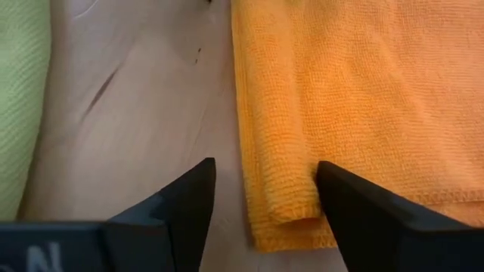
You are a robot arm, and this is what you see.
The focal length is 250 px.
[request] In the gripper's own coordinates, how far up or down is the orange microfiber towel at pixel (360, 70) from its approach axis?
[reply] 1.7 in up
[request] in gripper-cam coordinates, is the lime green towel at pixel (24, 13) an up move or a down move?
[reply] up
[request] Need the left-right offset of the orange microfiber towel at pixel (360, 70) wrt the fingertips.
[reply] 2.1 in to the right
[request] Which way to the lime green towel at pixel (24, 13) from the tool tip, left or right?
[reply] left
